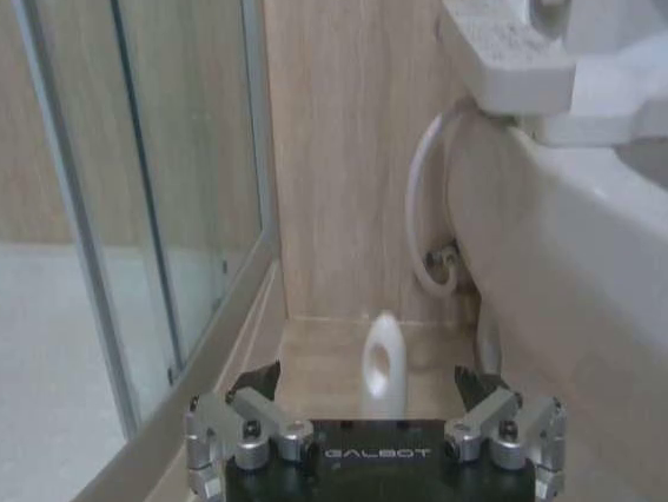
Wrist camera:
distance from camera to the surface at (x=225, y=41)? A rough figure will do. 66 centimeters
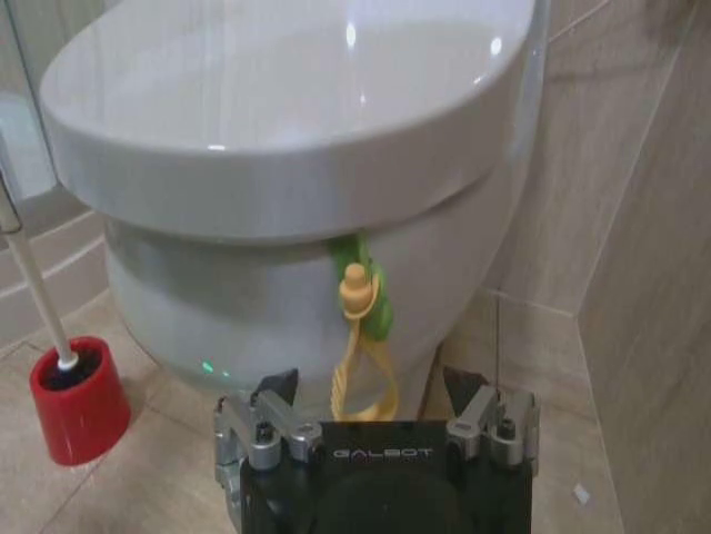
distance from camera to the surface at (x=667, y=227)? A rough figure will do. 57 centimeters
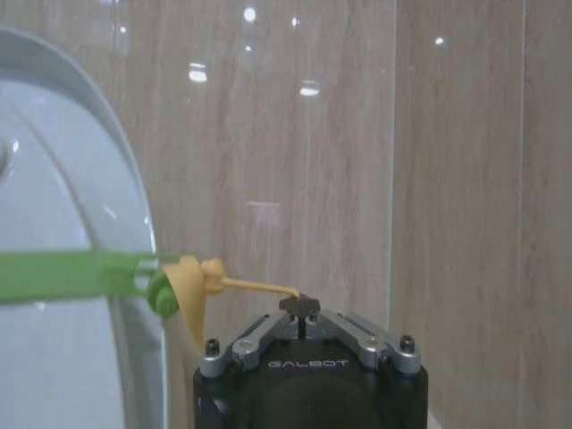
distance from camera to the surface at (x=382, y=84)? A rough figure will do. 52 centimeters
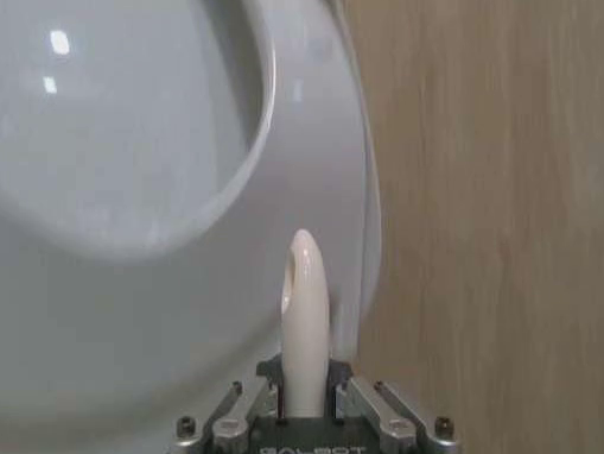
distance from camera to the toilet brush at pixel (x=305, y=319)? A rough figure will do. 18 centimeters
